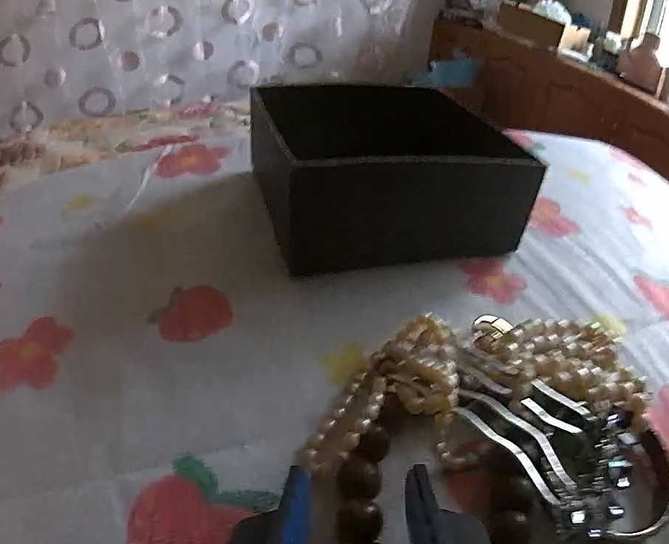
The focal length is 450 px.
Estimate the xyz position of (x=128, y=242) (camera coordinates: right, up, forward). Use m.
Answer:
(-0.111, 0.020, 0.229)

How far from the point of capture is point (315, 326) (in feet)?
0.60

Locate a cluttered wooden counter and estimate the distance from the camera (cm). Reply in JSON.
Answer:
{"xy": [636, 98], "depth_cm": 116.0}

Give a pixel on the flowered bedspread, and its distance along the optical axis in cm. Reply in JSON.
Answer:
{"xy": [80, 277], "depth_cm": 20.5}

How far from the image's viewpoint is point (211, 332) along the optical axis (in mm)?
178

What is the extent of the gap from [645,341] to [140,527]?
0.24 metres

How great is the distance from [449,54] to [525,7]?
494 mm

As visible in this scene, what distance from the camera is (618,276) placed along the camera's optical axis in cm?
23.5

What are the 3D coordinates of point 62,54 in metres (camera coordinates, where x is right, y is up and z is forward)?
(-1.115, 0.965, 1.483)

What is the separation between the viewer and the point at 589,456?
0.12m

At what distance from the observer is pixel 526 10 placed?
151.5 cm

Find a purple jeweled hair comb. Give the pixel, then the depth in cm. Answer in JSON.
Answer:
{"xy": [566, 454], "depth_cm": 12.3}

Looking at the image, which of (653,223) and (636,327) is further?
(653,223)

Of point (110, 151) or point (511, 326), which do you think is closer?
point (511, 326)

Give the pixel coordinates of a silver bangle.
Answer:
(650,506)

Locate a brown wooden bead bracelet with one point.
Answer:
[363,513]

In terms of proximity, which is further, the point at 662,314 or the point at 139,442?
the point at 662,314

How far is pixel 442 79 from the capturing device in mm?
1748

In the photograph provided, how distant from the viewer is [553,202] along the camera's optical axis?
300mm

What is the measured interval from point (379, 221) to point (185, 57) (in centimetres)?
191.4

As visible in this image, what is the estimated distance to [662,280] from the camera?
0.784ft

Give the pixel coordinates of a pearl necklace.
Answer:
[573, 358]

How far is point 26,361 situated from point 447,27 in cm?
226.5
